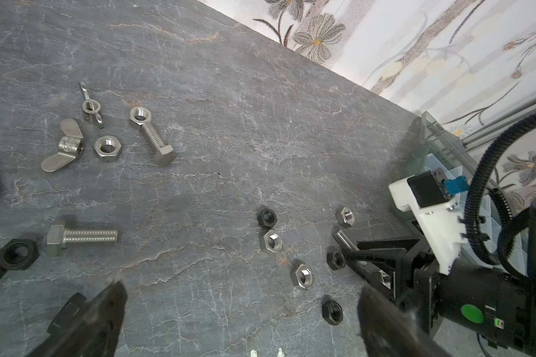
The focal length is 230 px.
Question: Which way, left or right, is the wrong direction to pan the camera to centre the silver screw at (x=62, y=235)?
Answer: right

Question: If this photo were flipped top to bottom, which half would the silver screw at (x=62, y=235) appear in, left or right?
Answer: left

